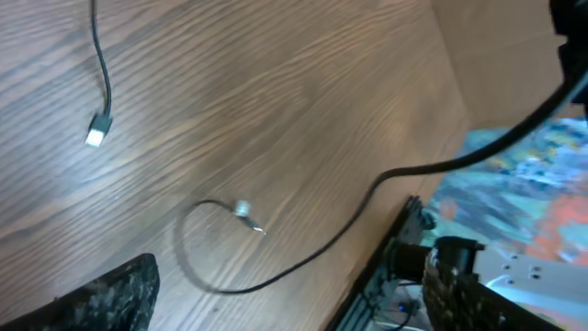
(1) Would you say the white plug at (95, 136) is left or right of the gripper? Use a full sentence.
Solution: Compared with the jaws, the white plug at (95, 136) is off to the left.
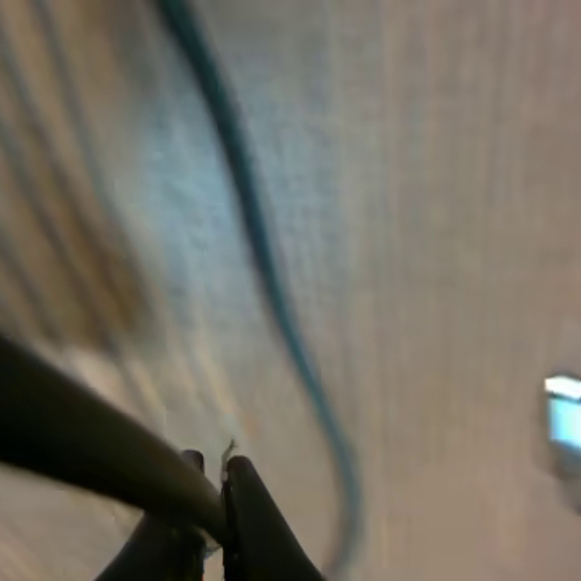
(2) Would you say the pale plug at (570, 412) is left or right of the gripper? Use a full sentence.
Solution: Compared with the jaws, the pale plug at (570, 412) is off to the right.
